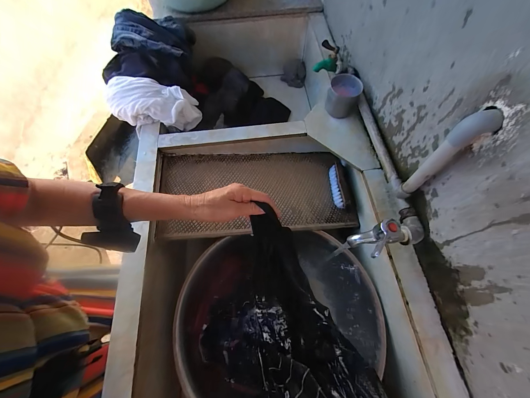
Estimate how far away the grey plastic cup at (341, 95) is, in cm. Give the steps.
Opposite edges: (351, 74), (336, 118)
Actual size parallel to the image plane ≈ 10.7 cm
Apparent size = √((351 - 336)² + (118 - 74)²) = 46 px
Focal length ≈ 230 px
Distance from the camera = focal length × actual size / apparent size = 230 × 10.7 / 46 = 53.5 cm
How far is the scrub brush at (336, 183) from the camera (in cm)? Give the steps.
Opposite edges: (331, 166), (341, 209)
Actual size parallel to the image plane ≈ 10.3 cm
Apparent size = √((341 - 331)² + (209 - 166)²) = 44 px
Distance from the camera = focal length × actual size / apparent size = 230 × 10.3 / 44 = 53.8 cm
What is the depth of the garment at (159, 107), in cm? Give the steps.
Opposite edges: (106, 102), (200, 110)
Actual size parallel to the image plane ≈ 22.5 cm
Apparent size = √((200 - 106)² + (110 - 102)²) = 94 px
Distance from the camera = focal length × actual size / apparent size = 230 × 22.5 / 94 = 55.1 cm
